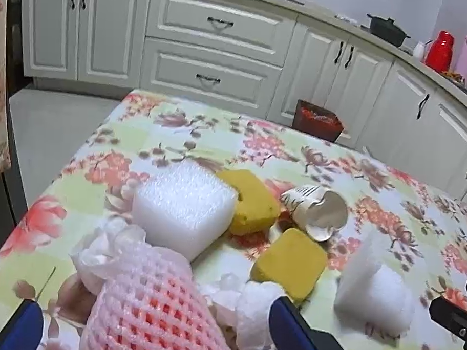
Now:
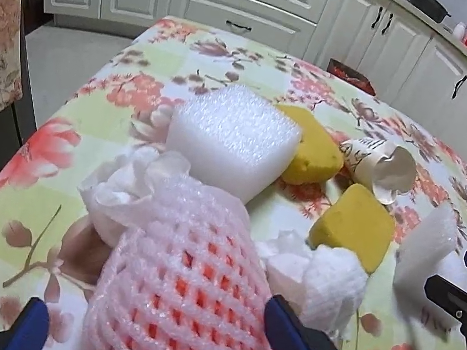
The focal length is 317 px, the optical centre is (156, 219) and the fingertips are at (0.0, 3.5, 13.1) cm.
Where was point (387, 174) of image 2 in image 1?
[320, 215]
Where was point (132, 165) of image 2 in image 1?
[106, 234]
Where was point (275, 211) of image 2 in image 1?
[222, 258]
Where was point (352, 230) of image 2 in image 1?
[282, 267]
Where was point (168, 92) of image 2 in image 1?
[135, 167]
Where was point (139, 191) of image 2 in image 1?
[112, 254]
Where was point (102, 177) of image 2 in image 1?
[85, 245]
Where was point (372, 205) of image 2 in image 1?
[304, 244]
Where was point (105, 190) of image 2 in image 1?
[88, 254]
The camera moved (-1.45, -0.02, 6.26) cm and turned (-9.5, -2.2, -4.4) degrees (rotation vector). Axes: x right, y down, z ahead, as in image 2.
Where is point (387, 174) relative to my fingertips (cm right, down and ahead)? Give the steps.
In image 1: (320, 215)
Lens distortion: too large to triangulate
Depth ~ 19.9 cm
Right of the camera ~ 18.2 cm
Down from the camera ~ -3.6 cm
From the fingertips = (right, down, depth) - fingertips = (18.2, -3.6, 19.9) - (0.0, 3.5, 13.1) = (18.2, -7.1, 6.8) cm
Would closing now pinch that exact spot? no
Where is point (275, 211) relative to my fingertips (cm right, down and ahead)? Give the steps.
In image 1: (222, 258)
Lens distortion: too large to triangulate
Depth ~ 20.8 cm
Right of the camera ~ 8.2 cm
Down from the camera ~ -0.5 cm
From the fingertips = (right, down, depth) - fingertips = (8.2, -0.5, 20.8) - (0.0, 3.5, 13.1) = (8.2, -4.0, 7.7) cm
Would closing now pinch that exact spot? no
